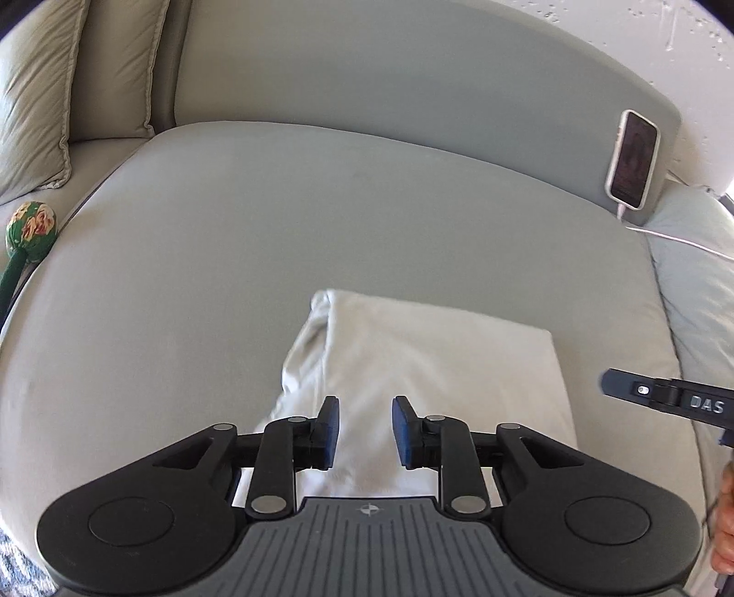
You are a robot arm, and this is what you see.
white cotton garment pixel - x=441, y=368
